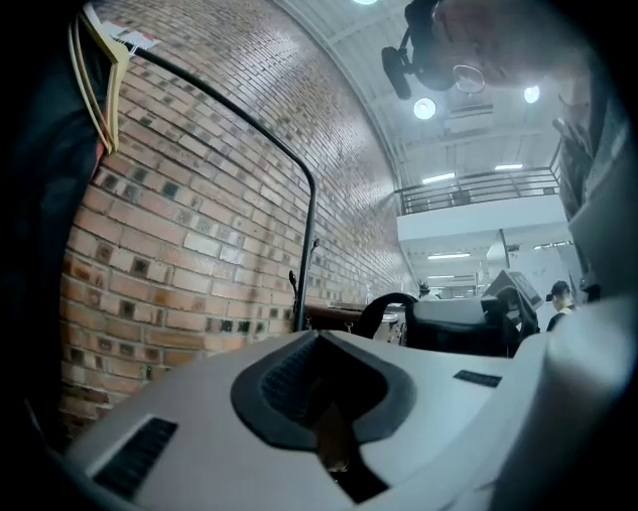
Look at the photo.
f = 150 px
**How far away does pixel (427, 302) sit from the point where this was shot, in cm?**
I'd estimate 13.4 cm.

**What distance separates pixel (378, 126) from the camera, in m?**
About 3.351 m.

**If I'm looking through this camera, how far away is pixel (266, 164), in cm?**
Pixel (266, 164) sits about 63.6 cm away.

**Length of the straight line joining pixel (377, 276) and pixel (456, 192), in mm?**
I'd say 3561 mm.

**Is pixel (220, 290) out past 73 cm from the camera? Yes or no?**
no

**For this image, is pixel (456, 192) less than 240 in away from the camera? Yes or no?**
yes

